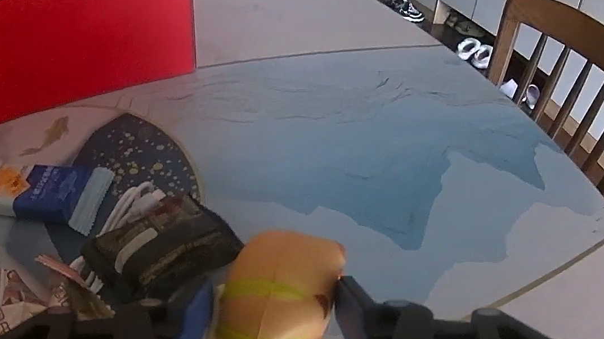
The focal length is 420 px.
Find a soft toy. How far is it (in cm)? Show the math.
Position in the image: (280, 320)
Endpoints: (216, 307), (328, 324)
Span in pixels = sqrt((328 - 216)^2 + (324 - 307)^2) = 113 px
Real span: about 3.6 cm
Distance from the camera = focal length * real span / span in pixels = 420 * 3.6 / 113 = 13.4 cm
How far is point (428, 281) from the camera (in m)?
0.217
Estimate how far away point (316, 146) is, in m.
0.295
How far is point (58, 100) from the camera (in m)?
0.317
